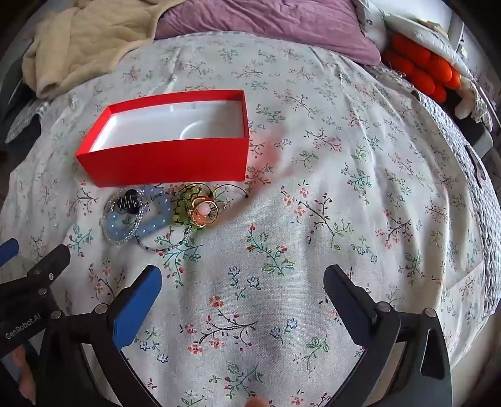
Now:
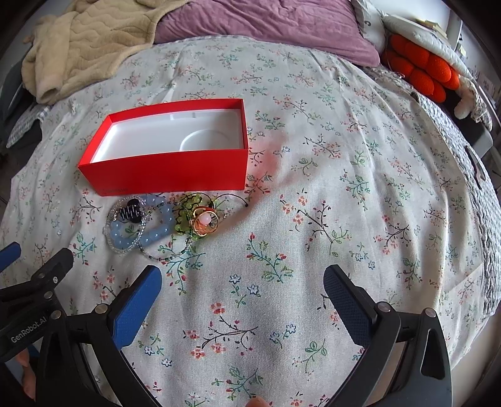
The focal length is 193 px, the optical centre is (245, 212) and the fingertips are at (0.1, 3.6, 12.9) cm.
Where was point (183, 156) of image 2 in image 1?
[183, 145]
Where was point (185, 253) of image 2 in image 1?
[183, 244]
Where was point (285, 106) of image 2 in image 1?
[286, 100]
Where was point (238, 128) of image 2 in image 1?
[239, 119]
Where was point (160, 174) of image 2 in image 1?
[158, 164]
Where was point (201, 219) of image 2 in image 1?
[200, 210]
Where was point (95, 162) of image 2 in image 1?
[93, 152]
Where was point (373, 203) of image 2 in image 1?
[374, 197]
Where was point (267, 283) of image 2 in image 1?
[268, 275]
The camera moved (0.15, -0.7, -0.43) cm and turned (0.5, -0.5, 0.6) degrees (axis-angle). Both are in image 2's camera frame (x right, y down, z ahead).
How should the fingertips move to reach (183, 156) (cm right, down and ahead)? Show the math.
Match in image 1: (183, 145)
Lens distortion: small
Corrected for the turn = (183, 145) rotated by (-0.5, 0.5, -0.6) degrees = (184, 148)
Shift in y = 148 - 156 = -8 px, too small to triangulate
Estimated depth: about 15.5 cm
Right of the camera: about -5.3 cm
Down from the camera: about -4.8 cm
From the fingertips = (right, down, depth) - fingertips = (-5.3, -4.8, 15.5) - (0.1, 3.6, 12.9) = (-5.4, -8.4, 2.6) cm
Between the fingers? no
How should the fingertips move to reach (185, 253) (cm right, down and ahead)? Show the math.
Match in image 1: (183, 244)
Lens distortion: small
Corrected for the turn = (183, 244) rotated by (-0.5, 0.5, -0.6) degrees = (185, 246)
Shift in y = 246 - 253 = -7 px, too small to triangulate
Estimated depth: about 17.0 cm
Right of the camera: about -5.5 cm
Down from the camera: about 3.8 cm
From the fingertips = (right, down, depth) - fingertips = (-5.5, 3.8, 17.0) - (0.1, 3.6, 12.9) = (-5.6, 0.2, 4.1) cm
Between the fingers? no
